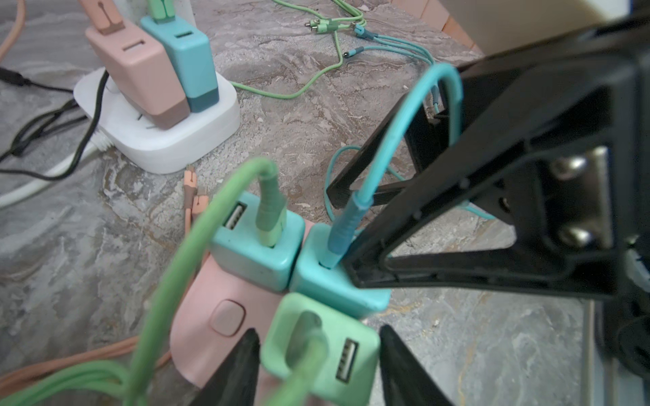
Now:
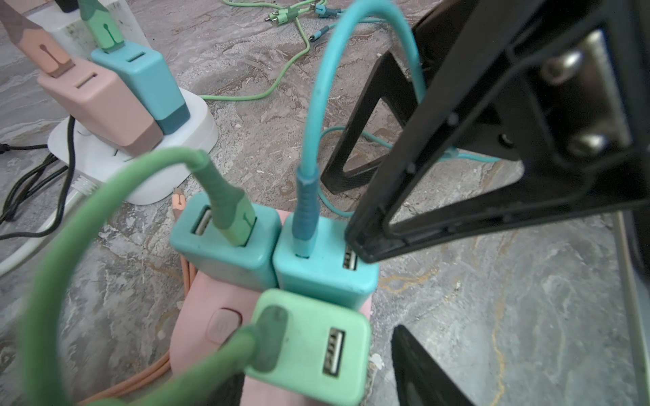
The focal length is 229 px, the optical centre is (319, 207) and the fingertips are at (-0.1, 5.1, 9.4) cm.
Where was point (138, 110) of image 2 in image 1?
[174, 84]
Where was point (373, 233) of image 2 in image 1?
[368, 262]
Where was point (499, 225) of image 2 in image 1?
[483, 284]
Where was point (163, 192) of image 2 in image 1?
[175, 166]
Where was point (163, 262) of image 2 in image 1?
[162, 234]
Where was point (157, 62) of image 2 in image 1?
[202, 44]
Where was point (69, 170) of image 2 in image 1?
[92, 123]
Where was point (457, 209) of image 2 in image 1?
[449, 260]
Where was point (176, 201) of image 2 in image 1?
[188, 178]
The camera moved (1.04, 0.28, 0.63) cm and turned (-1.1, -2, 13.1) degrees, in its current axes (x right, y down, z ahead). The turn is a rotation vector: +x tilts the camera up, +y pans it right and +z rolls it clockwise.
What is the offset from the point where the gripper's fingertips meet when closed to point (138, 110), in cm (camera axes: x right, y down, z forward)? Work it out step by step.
In image 1: (174, 84)
Lens distortion: small
Corrected for the turn = (174, 84) rotated by (1.1, 2, -13.1) degrees = (160, 116)
Disparity in x = 160 - 138 = 22 px
Pixels from centre = 160 - 319 = -159 px
Depth = (focal length * move right - pixels from centre * move ahead) / disparity = (229 * 1.04 - (-159) * 0.63) / 22 = (238.16 - (-100.17)) / 22 = 338.33 / 22 = 15.4 cm
Right of the camera: about -12.2 cm
Down from the camera: about -6.2 cm
From the fingertips = (right, down, depth) - fingertips = (-12.2, -6.2, 15.4) - (-0.1, 5.1, 9.4) = (-12.1, -11.3, 6.0) cm
Would closing now pinch that exact spot? no
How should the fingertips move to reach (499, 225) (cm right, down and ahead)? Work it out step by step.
In image 1: (483, 284)
Lens distortion: small, but non-square pixels can throw off triangulation
Estimated depth: about 7.5 cm
Right of the camera = (x - centre x) * depth / focal length = (499 - 319) * 7.5 / 229 = 5.9 cm
Down from the camera = (y - centre y) * depth / focal length = (225 - 207) * 7.5 / 229 = 0.6 cm
From the fingertips = (right, down, depth) - fingertips = (5.9, 0.6, 7.5) - (-0.1, 5.1, 9.4) = (6.0, -4.5, -1.9) cm
Would closing now pinch that exact spot? no
